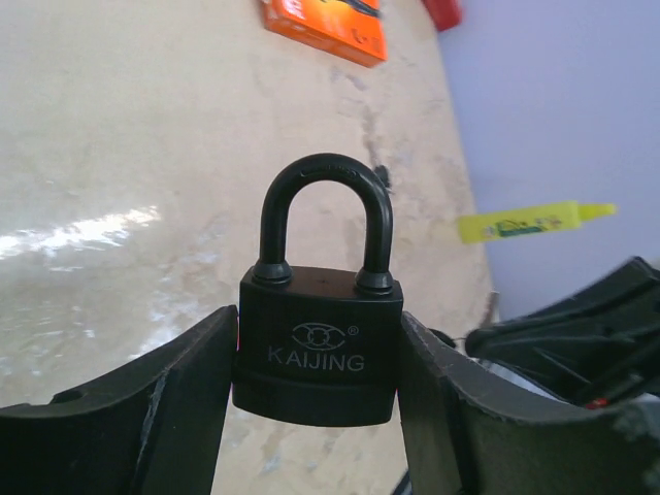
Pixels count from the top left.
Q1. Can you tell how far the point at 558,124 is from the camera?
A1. Around 26 in.

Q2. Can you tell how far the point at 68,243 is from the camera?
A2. Around 9 in.

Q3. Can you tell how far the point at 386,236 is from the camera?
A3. Around 5 in.

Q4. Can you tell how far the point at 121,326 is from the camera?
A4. Around 9 in.

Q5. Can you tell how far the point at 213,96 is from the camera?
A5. Around 12 in.

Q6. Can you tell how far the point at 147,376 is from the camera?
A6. Around 3 in.

